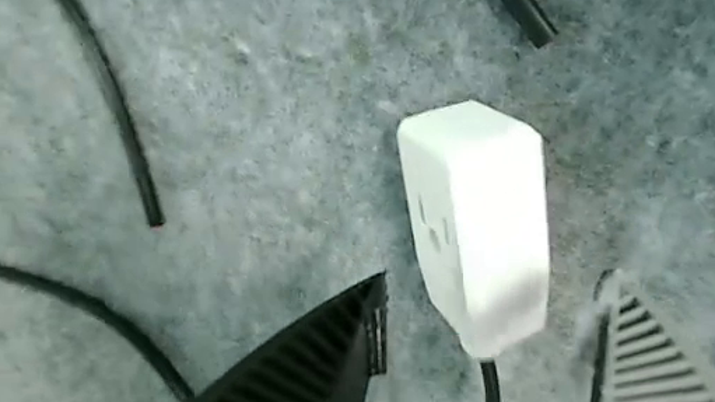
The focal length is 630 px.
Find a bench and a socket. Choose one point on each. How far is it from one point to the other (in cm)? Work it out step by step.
Bench: at (698, 144), depth ≈ 14.2 cm
Socket: at (472, 215), depth ≈ 11.8 cm
Gap in the image plane ≈ 5.5 cm
Depth gap = 14.2 - 11.8 = 2.4 cm
Total distance = √(gap in the image plane² + depth gap²) = √(5.5² + 2.4²) = 6.0 cm
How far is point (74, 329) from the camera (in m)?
0.182
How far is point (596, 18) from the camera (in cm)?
13.5
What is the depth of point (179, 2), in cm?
14.7
